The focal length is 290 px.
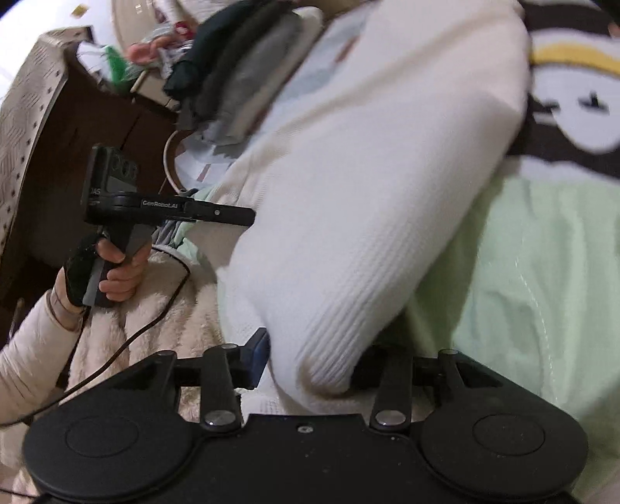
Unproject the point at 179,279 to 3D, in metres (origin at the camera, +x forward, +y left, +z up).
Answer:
(0.345, 0.159, -0.013)

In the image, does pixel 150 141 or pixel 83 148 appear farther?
pixel 150 141

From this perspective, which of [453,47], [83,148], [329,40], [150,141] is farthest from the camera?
[150,141]

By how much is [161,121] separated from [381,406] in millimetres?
1010

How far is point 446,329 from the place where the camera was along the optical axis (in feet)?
0.43

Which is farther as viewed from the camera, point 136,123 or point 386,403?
point 136,123

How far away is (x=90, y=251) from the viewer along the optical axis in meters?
0.29

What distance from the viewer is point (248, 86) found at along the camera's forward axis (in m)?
0.49

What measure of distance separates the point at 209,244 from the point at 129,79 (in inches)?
41.56

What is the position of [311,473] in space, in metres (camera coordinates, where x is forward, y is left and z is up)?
(0.043, -0.001, -0.038)

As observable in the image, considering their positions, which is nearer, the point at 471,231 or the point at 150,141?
the point at 471,231

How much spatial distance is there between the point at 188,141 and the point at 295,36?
1.588 feet

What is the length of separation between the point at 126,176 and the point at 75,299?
0.18 meters

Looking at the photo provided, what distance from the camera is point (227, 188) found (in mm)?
317

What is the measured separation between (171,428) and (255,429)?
1.9cm

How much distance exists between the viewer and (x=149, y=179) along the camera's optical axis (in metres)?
0.82

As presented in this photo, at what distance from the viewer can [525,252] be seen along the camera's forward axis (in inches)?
4.23

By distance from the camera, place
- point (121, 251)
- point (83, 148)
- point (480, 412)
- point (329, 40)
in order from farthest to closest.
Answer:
point (83, 148) > point (329, 40) > point (121, 251) > point (480, 412)

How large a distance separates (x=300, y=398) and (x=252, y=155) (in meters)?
0.27

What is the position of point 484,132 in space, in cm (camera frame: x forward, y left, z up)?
(12.5, -10.1, 7.6)

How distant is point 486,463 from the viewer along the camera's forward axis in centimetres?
3.8

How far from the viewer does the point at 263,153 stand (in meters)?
0.29

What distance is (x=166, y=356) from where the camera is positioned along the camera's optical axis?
8.5cm
